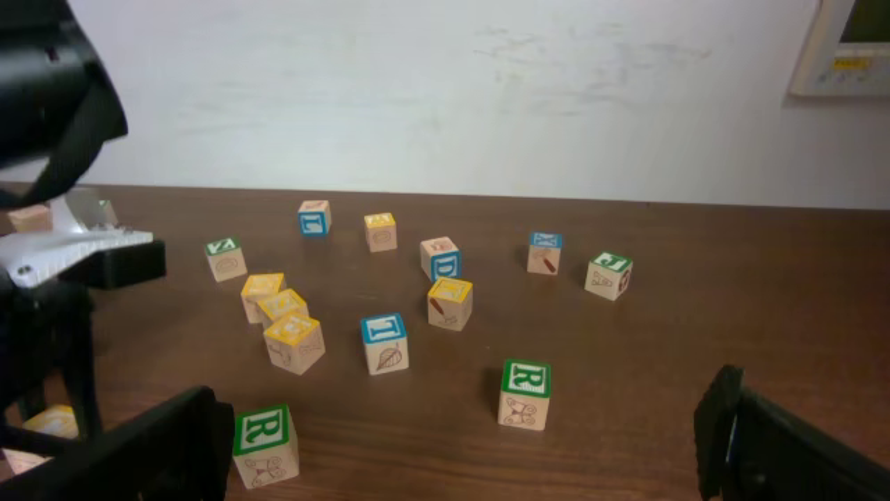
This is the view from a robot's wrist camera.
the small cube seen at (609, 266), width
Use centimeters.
Around 3.5 centimeters.
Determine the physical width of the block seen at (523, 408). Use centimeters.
Around 3.1 centimeters.
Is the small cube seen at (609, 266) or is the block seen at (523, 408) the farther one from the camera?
The small cube.
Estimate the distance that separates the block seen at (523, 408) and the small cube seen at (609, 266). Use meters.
Around 0.185 meters.
